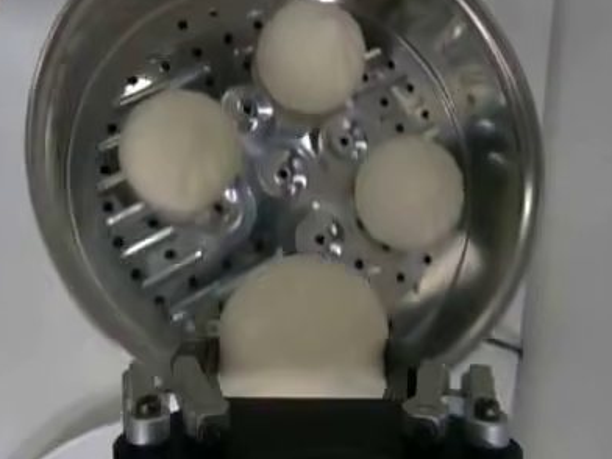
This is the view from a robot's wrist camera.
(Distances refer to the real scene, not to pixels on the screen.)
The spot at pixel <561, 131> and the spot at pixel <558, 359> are 25 centimeters apart.
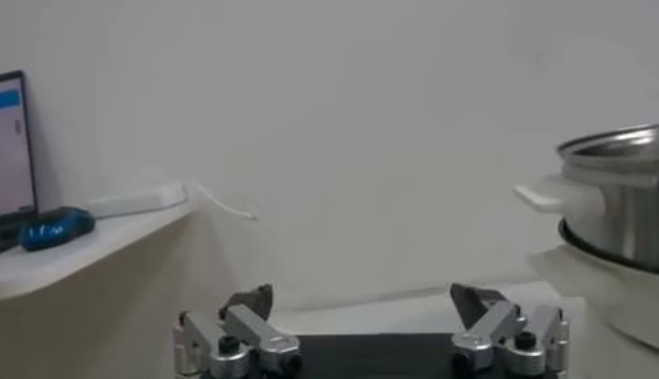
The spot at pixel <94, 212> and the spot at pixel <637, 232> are 66 centimeters apart.
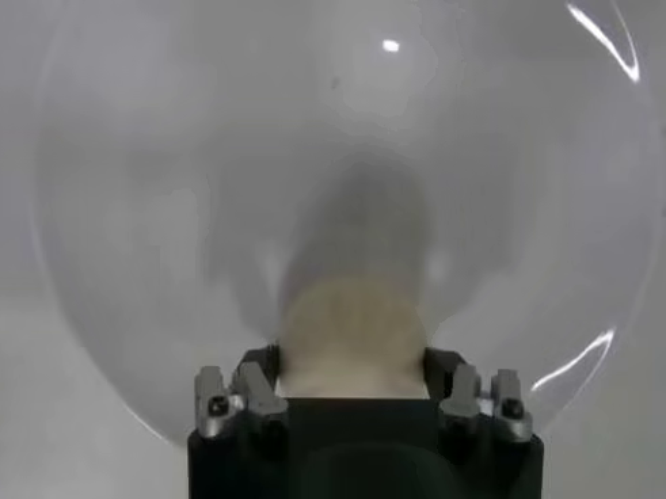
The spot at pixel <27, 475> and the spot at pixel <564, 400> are 30 centimeters apart.
